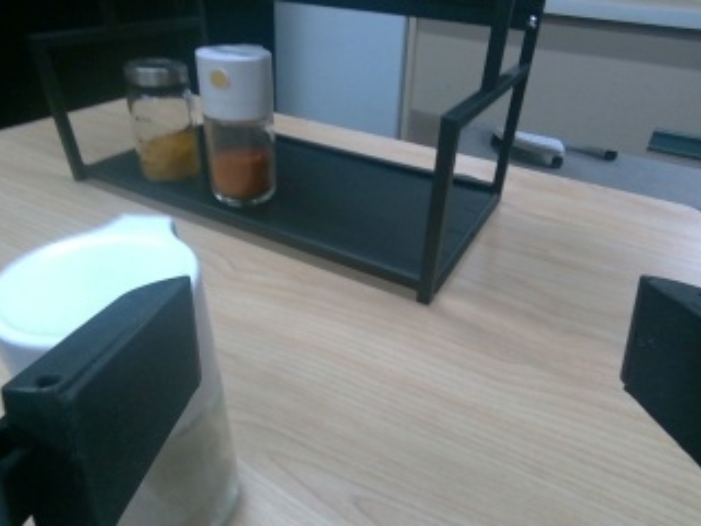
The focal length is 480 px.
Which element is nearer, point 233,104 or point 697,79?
point 233,104

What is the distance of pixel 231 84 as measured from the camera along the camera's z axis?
1.363ft

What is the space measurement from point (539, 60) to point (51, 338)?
1684 mm

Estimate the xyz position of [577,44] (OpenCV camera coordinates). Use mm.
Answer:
(704, -677, 1443)

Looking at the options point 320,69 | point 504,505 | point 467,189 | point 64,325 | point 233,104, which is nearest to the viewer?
point 64,325

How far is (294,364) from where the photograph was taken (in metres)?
0.313

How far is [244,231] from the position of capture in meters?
0.462

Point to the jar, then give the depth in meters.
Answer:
(82, 286), 0.161 meters

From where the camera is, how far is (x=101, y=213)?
0.477 meters

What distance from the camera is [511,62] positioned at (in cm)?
156.3

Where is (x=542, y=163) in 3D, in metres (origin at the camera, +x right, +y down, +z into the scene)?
(0.931, -0.484, 2.272)

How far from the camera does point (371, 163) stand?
594 millimetres

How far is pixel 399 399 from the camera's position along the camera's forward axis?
11.50 inches

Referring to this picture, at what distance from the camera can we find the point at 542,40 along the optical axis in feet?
4.866

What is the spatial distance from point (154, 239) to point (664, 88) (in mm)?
1662

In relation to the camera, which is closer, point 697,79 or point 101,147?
point 101,147

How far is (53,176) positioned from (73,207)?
0.310 ft

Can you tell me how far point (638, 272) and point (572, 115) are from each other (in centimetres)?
130.8
